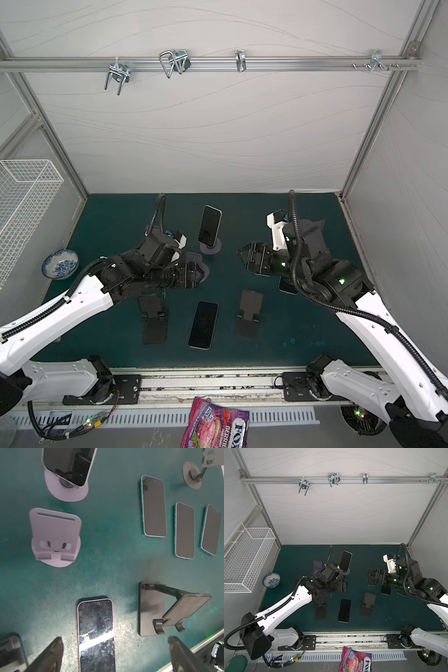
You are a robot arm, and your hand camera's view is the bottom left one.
the pink-edged phone at (96, 647) forward separation from the jaw tips along the gripper's pointing direction	12 centimetres
the pink-edged phone at (96, 647) alignment move from the gripper axis	4 centimetres to the left, 17 centimetres down
